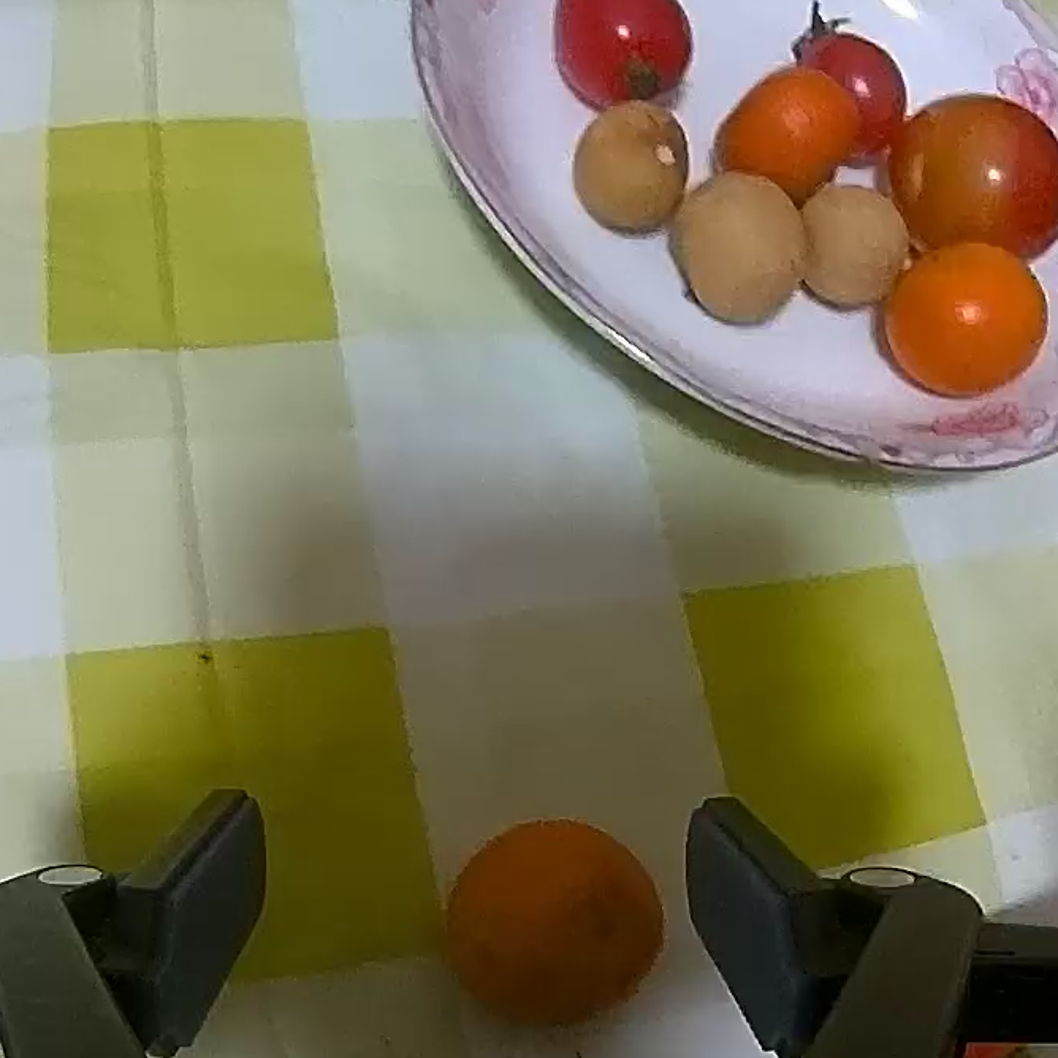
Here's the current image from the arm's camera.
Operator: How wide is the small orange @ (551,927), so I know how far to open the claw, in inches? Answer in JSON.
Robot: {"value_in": 1.3}
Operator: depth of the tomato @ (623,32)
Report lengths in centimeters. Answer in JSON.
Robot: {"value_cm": 23.1}
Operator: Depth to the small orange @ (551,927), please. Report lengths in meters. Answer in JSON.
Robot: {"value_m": 0.170}
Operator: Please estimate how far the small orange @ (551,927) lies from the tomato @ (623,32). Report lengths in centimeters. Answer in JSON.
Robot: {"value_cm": 17.7}
